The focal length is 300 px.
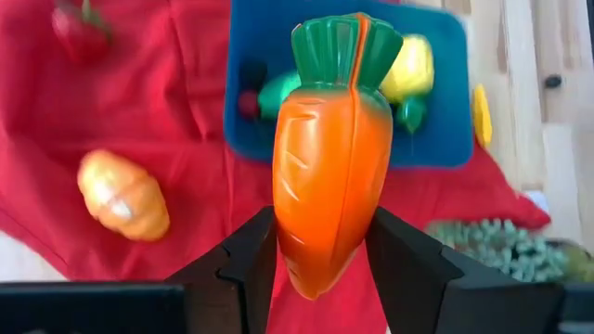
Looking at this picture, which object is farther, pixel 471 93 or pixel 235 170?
pixel 471 93

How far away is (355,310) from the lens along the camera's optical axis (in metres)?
0.27

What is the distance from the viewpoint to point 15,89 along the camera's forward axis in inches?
7.65

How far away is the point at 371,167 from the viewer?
83 mm

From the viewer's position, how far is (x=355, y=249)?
0.09 meters

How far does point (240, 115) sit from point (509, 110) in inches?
11.91

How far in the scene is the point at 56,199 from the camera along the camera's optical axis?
0.20 meters

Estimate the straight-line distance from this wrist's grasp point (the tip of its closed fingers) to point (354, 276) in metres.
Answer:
0.18

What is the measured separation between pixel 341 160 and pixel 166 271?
0.669 ft

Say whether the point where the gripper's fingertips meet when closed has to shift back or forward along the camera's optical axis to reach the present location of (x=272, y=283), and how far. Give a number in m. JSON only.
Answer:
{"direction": "back", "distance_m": 0.017}

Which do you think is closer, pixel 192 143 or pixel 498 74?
pixel 192 143

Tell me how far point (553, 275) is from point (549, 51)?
0.27 m

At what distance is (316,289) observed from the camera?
9.8 cm

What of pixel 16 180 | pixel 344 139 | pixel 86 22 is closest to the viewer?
pixel 344 139

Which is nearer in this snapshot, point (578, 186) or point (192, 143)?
point (192, 143)

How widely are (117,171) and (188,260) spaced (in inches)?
3.34

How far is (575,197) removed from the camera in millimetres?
353

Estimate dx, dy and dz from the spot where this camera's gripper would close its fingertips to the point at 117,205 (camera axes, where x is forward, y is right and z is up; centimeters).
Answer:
(8.9, -13.1, -0.5)

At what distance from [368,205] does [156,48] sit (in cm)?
23.4

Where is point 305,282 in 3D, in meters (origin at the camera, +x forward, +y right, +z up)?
(0.097, 0.002, -0.036)

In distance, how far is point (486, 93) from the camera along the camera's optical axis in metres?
0.33

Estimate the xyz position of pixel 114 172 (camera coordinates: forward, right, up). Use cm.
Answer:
(20.3, -12.5, -0.2)

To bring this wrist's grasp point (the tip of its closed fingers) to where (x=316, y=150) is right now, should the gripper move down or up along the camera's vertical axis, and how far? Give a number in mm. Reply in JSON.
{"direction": "up", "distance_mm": 24}

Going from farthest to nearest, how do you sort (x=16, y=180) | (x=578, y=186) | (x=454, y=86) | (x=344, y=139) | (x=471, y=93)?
1. (x=578, y=186)
2. (x=471, y=93)
3. (x=454, y=86)
4. (x=16, y=180)
5. (x=344, y=139)

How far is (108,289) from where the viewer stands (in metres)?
0.03

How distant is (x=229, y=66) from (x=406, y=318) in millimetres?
175

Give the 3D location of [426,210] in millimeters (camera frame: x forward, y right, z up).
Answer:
(290, 123, -39)
